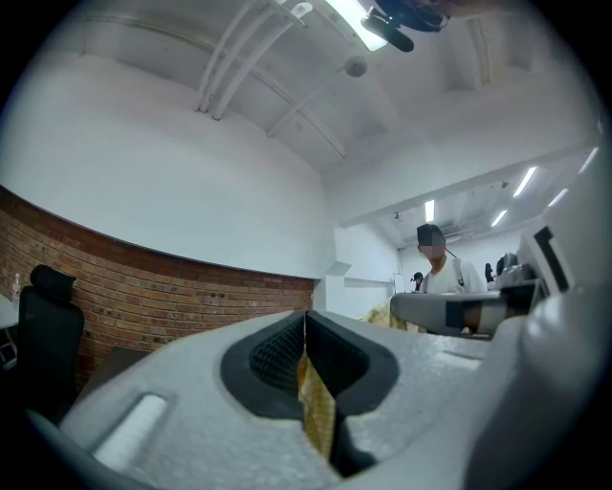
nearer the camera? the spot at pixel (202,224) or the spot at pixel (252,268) the spot at pixel (202,224)
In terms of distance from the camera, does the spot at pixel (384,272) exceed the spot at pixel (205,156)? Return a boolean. true
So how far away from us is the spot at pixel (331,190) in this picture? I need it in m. 2.07 m
